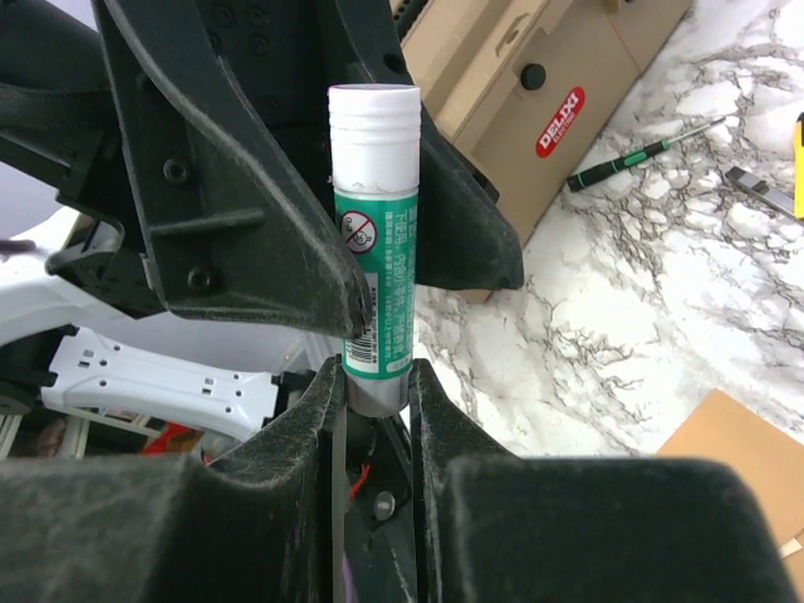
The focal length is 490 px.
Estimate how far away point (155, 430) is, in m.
2.363
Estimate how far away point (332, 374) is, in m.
0.125
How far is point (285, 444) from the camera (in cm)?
8.4
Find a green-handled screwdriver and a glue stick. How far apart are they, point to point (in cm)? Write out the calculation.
Green-handled screwdriver: at (596, 175), depth ≈ 51.2 cm
Glue stick: at (374, 118), depth ≈ 9.6 cm
Offset across the image ≈ 22.7 cm
Depth offset = 51.2 - 9.6 = 41.6 cm
Total distance = √(offset across the image² + depth offset²) = √(22.7² + 41.6²) = 47.4 cm
